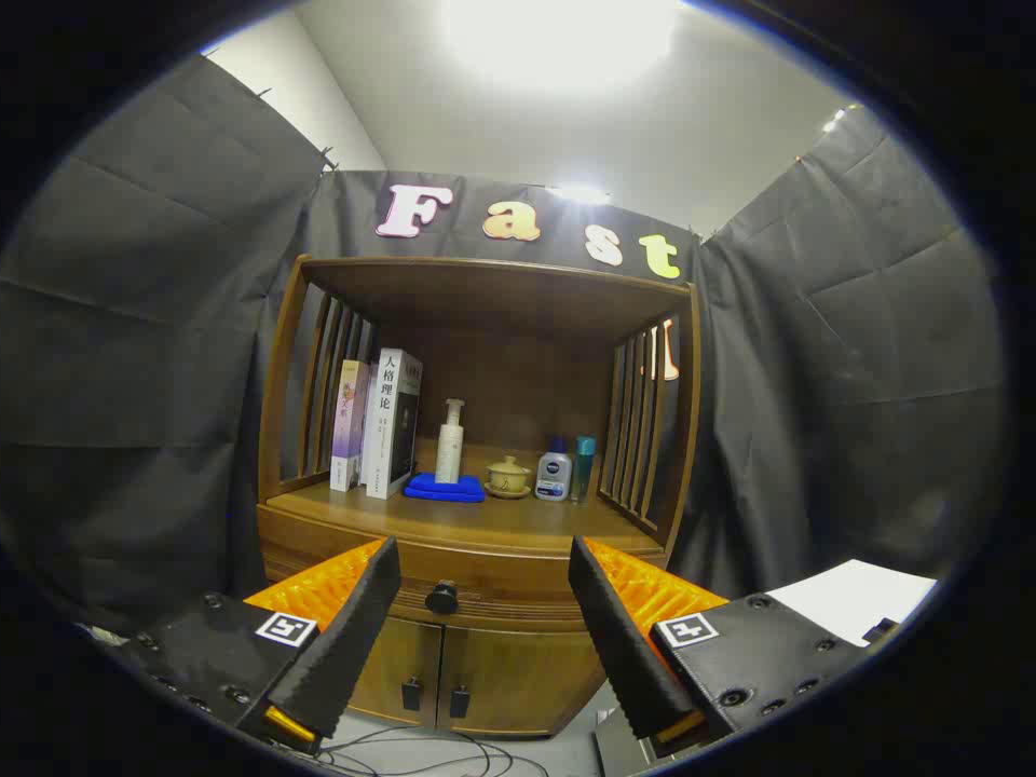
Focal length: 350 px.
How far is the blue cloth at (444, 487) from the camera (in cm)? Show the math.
Real size ≈ 12.6 cm
Edges: (406, 485), (481, 489)
Size in the image = sqrt((481 - 406)^2 + (489 - 485)^2) = 75 px
Distance from the camera = focal length * real size / size in the image = 350 * 12.6 / 75 = 58.8 cm
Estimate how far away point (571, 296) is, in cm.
48.1
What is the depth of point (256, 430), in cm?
82.9
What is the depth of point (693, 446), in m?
0.373
